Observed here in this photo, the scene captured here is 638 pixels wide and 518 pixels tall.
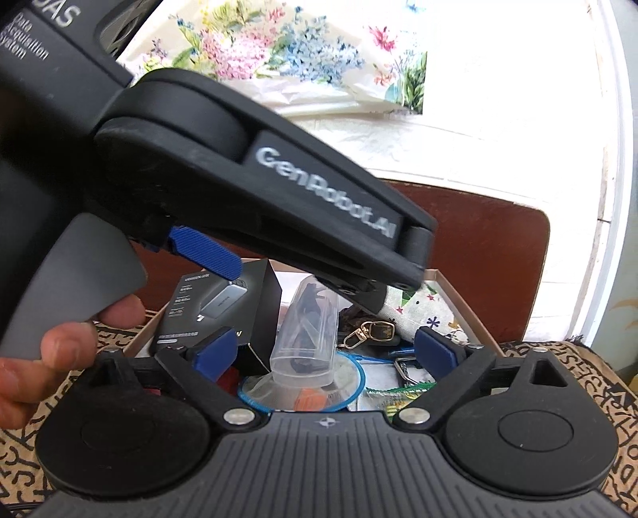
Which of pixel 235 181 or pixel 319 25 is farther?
pixel 319 25

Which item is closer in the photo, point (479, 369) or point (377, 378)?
point (479, 369)

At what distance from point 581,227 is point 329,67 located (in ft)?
1.828

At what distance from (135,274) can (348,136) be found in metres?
0.363

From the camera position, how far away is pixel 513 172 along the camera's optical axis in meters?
0.410

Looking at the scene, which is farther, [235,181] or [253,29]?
[253,29]

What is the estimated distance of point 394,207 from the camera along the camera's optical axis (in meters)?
0.069

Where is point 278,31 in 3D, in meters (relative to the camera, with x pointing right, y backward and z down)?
(-0.061, -0.293, -0.285)

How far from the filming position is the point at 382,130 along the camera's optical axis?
1.282 feet

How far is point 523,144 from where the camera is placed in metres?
0.398

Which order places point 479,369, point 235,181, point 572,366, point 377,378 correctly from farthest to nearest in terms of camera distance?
point 572,366, point 377,378, point 479,369, point 235,181

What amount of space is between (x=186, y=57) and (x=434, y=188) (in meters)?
0.393

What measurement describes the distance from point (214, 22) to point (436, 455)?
0.451 metres

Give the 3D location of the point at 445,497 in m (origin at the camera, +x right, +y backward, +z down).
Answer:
(0.019, -0.033, 0.039)

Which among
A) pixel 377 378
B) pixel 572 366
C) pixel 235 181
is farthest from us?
pixel 572 366

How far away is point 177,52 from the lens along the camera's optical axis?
0.303 metres

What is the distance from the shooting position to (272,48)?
12.35 inches

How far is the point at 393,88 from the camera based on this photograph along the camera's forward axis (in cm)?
31.6

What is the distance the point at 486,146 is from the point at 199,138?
47.0 centimetres

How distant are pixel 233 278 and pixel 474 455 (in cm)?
17.3

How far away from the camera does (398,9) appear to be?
296 mm

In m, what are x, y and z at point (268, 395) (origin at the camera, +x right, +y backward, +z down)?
(-0.041, -0.192, 0.098)

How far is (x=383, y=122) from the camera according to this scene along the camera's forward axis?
0.388 m
